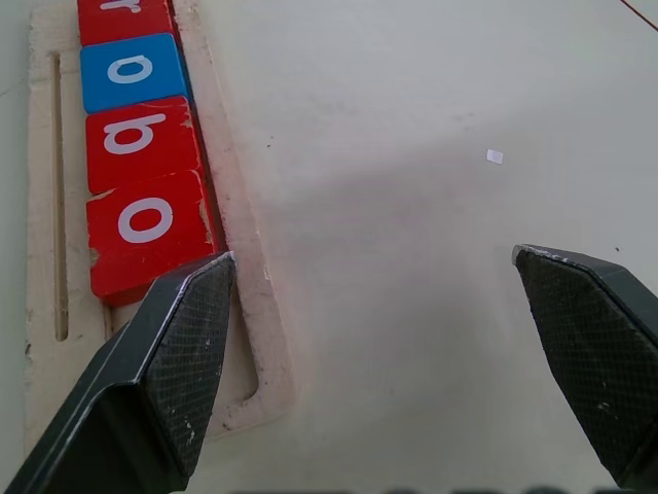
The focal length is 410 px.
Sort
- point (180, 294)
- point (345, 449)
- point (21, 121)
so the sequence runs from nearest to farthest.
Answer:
1. point (180, 294)
2. point (345, 449)
3. point (21, 121)

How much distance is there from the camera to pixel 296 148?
132mm

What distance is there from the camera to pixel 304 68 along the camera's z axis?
0.484 ft

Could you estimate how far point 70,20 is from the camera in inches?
5.91

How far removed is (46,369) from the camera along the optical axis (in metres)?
0.095

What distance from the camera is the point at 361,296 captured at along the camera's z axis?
10.9cm

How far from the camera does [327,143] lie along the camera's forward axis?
0.436 ft

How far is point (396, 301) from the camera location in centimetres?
10.9

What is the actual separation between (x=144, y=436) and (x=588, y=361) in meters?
0.077

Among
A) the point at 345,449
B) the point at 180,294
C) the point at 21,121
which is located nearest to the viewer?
the point at 180,294

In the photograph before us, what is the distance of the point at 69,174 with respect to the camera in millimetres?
119

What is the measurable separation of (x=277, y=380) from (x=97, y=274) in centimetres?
5.1

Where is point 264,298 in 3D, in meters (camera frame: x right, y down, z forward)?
(-0.015, 0.013, 0.104)

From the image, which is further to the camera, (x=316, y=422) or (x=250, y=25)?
(x=250, y=25)

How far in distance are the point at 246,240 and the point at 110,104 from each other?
0.064 meters

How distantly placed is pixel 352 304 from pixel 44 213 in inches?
3.54

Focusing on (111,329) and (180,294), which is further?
(111,329)

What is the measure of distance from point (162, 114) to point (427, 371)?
106mm

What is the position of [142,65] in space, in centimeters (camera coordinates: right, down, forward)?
(-6.0, -6.0, 13.4)

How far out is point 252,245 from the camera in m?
0.110

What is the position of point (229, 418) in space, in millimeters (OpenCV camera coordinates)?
(-22, 39, 92)

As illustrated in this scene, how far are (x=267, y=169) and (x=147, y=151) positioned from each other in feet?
0.116
